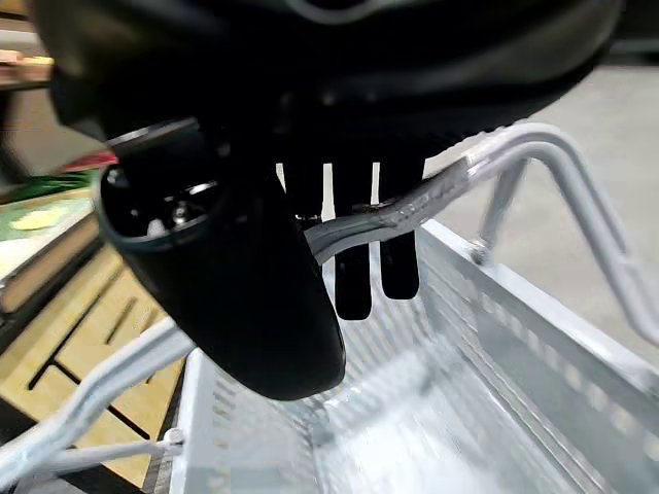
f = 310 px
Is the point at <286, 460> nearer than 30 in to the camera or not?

Yes

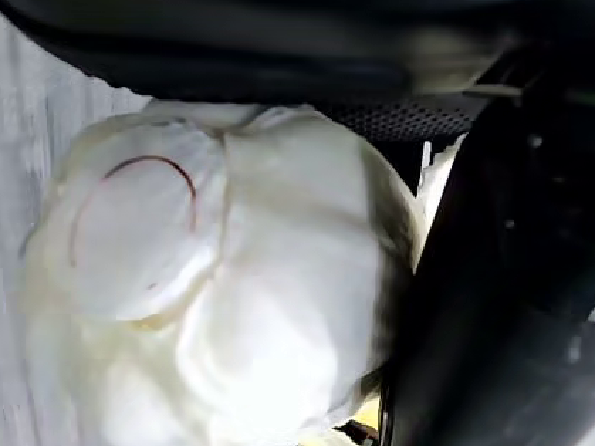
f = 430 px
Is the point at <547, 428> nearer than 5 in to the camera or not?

Yes

